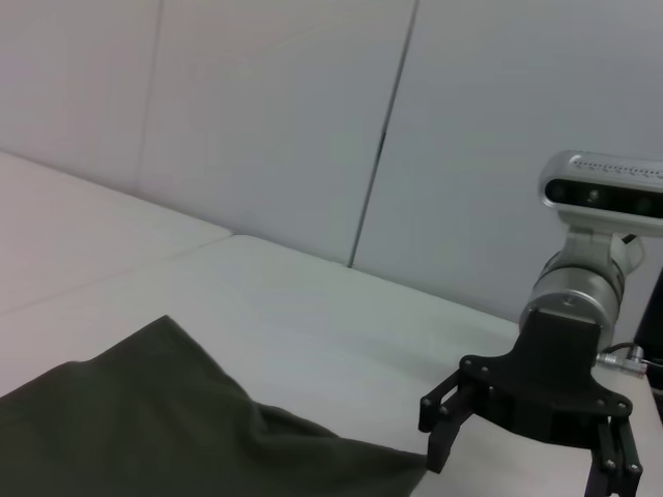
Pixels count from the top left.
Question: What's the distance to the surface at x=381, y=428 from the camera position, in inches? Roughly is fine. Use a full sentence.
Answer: The surface at x=381, y=428 has a depth from the camera of 20 in.

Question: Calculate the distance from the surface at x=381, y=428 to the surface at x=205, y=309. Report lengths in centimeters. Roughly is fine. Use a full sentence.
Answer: In the real scene, the surface at x=381, y=428 and the surface at x=205, y=309 are separated by 24 cm, point to point.

